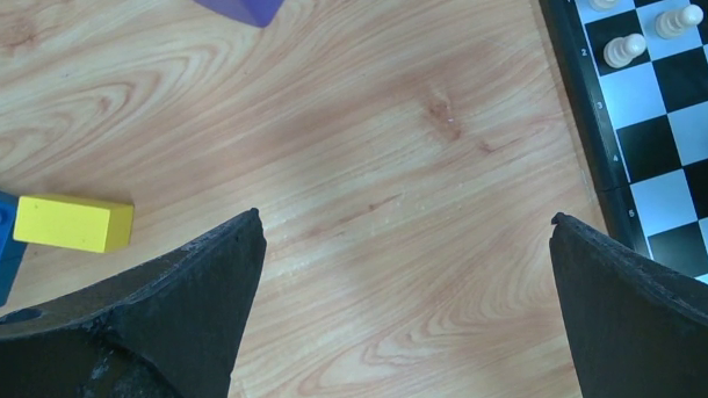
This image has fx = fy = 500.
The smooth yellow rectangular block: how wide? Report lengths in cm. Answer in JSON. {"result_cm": 2.8}
